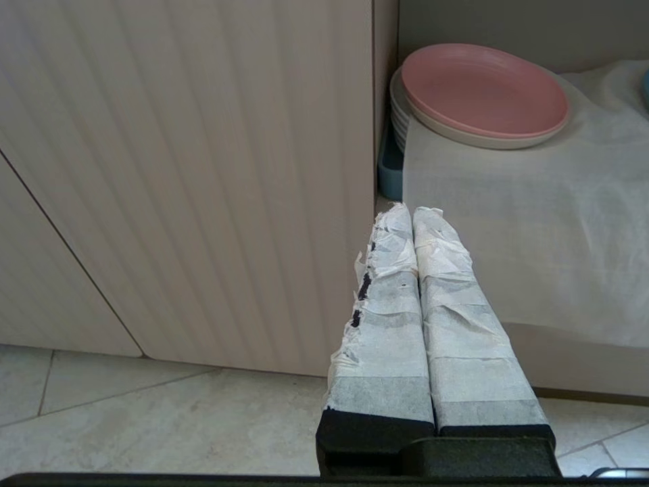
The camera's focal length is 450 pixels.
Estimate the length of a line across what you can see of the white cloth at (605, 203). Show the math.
Actual size ≈ 38.0 cm
Opposite edges: (605, 67), (605, 342)
Size in the image = 342 - 67 = 275 px
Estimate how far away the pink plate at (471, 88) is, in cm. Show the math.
Actual size ≈ 20.0 cm
Opposite edges: (402, 73), (567, 109)
Size in the image = √((567 - 402)² + (109 - 73)²) = 169 px
Depth = focal length × actual size / size in the image = 450 × 20.0 / 169 = 53.3 cm
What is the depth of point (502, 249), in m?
0.521
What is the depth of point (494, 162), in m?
0.482
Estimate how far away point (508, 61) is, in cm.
59.0
